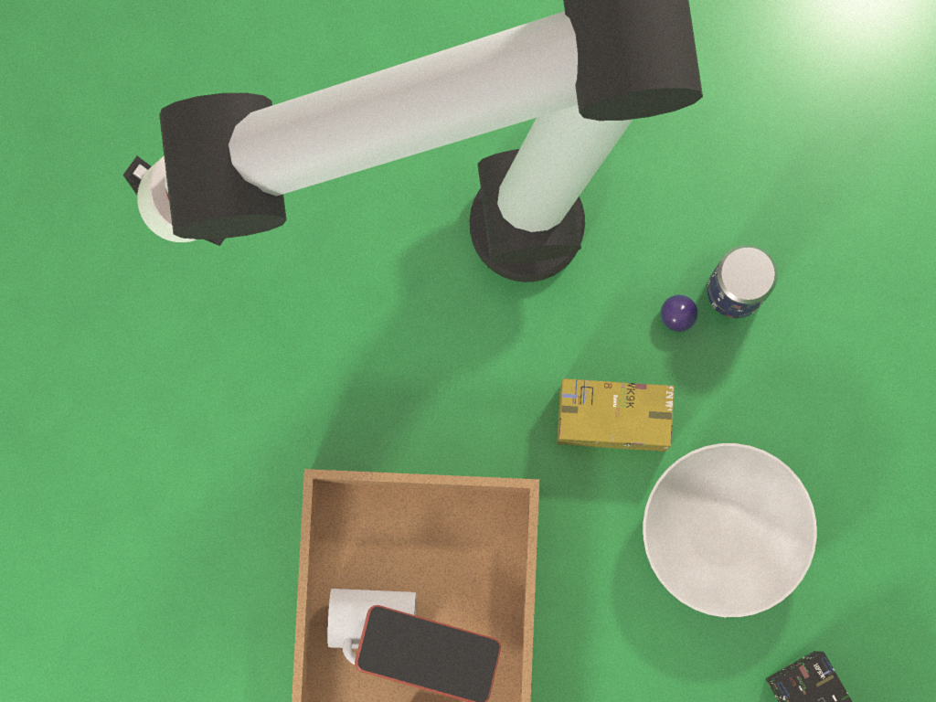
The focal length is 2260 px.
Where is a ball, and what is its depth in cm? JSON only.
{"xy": [678, 313], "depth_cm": 254.8}
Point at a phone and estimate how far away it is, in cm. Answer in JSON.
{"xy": [428, 654], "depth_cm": 246.8}
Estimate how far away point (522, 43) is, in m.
1.831
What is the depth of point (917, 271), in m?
2.596
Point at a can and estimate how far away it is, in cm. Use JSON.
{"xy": [742, 281], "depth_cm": 247.2}
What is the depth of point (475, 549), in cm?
255.4
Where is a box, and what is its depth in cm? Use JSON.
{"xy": [615, 415], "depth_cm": 250.5}
